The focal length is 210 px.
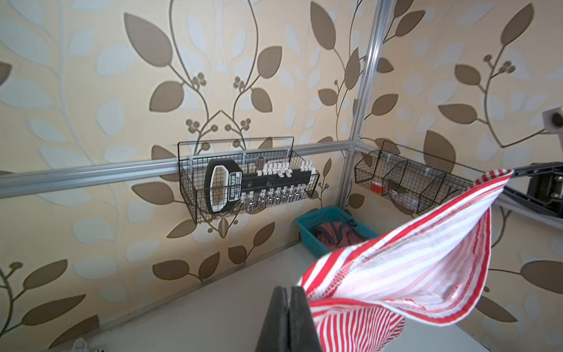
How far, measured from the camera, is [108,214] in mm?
533

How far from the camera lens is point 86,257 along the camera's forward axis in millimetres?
539

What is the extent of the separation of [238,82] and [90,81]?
31.1cm

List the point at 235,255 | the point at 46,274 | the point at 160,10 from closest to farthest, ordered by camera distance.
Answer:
the point at 160,10, the point at 46,274, the point at 235,255

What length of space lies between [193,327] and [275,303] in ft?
2.25

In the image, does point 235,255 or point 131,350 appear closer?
point 131,350

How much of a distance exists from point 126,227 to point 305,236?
0.61 m

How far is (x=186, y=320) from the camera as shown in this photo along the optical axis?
0.63m

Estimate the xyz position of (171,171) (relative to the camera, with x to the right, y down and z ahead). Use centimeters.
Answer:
(-28.1, -1.2, 56.2)

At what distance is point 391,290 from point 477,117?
71.2cm

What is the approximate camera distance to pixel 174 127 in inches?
21.59

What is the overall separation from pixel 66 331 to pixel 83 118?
20.58 inches

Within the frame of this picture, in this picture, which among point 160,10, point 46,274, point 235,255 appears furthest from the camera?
point 235,255

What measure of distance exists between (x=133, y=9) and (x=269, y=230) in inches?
27.99

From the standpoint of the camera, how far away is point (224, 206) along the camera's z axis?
0.53 m

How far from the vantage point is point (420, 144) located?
2.415 ft

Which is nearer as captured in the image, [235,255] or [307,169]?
[307,169]

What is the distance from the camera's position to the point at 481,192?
0.19 metres

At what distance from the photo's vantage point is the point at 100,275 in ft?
1.88

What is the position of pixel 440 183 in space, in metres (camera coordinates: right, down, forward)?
(0.518, 0.022, 0.675)

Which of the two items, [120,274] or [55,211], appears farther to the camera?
[120,274]

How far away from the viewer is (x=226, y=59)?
56.0 centimetres

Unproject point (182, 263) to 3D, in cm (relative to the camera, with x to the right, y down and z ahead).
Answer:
(-31.4, 25.9, 69.3)
